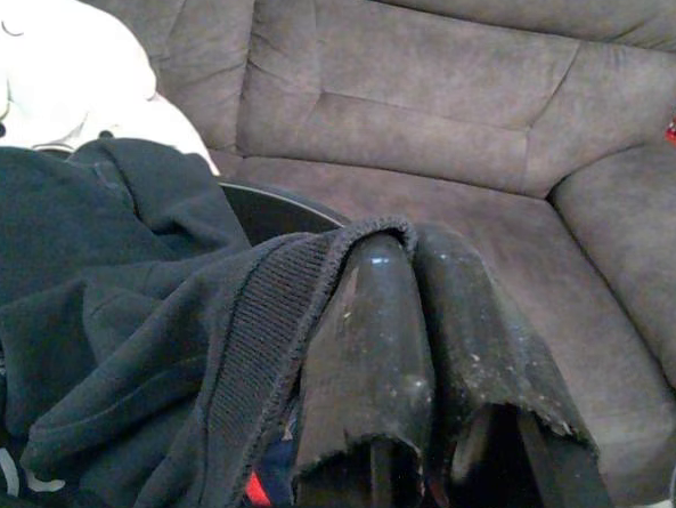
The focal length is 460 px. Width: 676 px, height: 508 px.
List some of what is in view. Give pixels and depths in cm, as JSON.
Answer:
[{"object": "black garment", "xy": [255, 340], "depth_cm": 8.9}]

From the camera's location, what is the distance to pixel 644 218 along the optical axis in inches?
32.48

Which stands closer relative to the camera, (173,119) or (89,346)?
(89,346)

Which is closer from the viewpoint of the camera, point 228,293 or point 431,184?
point 228,293

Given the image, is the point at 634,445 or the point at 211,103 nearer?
the point at 634,445

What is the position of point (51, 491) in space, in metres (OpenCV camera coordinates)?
(-0.093, 0.077, 0.151)

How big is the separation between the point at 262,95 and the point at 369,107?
20.7cm

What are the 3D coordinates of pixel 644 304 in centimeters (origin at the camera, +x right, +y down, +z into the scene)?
(48.9, 8.0, 74.2)

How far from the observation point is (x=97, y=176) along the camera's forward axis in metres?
0.233

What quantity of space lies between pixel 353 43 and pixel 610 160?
1.897 feet

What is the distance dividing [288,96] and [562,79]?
21.17 inches

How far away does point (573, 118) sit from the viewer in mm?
924

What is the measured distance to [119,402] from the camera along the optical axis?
141 millimetres

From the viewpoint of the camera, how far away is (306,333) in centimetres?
7.9

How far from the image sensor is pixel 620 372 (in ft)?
2.236

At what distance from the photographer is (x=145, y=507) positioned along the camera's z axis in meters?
0.128

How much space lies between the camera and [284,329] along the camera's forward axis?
0.083m

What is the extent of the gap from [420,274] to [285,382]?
0.030 metres
